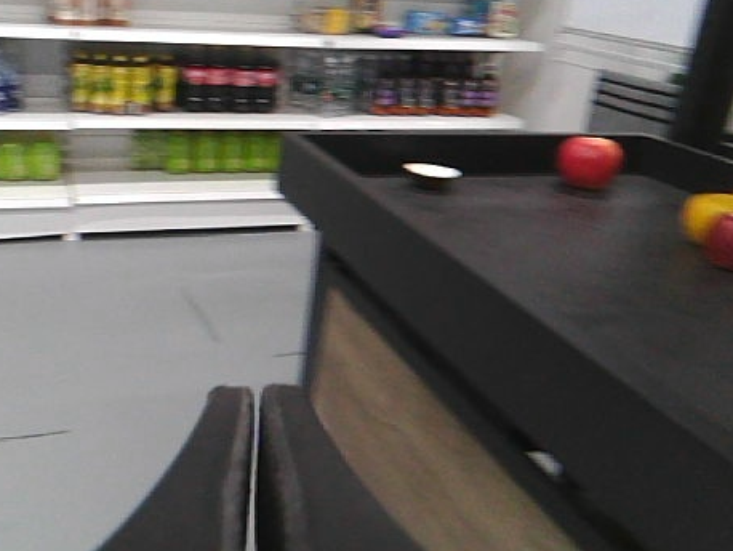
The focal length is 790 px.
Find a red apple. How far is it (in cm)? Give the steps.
Pixel: (588, 162)
Edges: (557, 163), (623, 163)
Size in the image = 623 - 557 = 66 px
Actual size ≈ 10.4 cm
Distance from the camera = focal length · actual size / size in the image = 790 · 10.4 / 66 = 124.5 cm
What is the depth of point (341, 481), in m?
0.089
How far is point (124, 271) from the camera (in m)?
2.646
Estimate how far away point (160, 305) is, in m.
2.416
